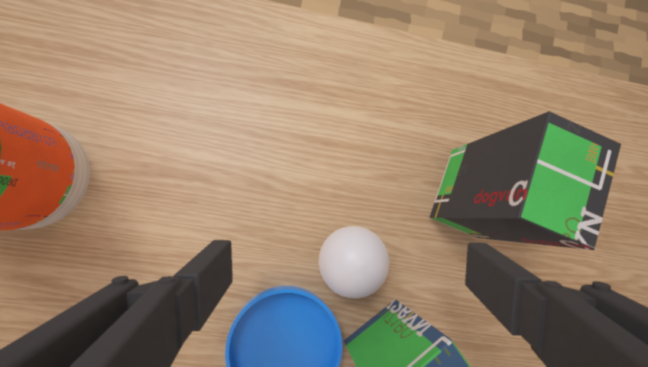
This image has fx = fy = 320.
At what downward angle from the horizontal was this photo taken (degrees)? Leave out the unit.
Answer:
80
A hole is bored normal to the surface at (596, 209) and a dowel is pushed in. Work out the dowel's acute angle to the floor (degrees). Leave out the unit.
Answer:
90
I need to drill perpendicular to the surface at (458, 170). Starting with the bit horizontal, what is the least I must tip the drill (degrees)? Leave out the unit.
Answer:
0
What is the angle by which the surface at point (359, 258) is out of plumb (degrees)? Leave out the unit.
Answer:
78
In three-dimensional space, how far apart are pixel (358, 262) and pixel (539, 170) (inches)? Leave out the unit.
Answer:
4
